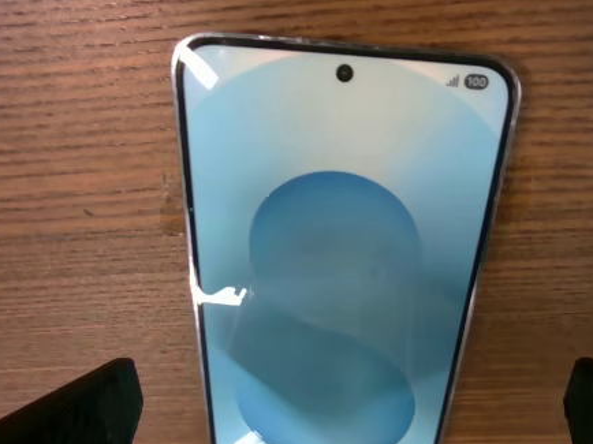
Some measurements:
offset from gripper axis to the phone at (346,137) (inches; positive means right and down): (-0.1, -1.8)
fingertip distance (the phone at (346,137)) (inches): 2.1
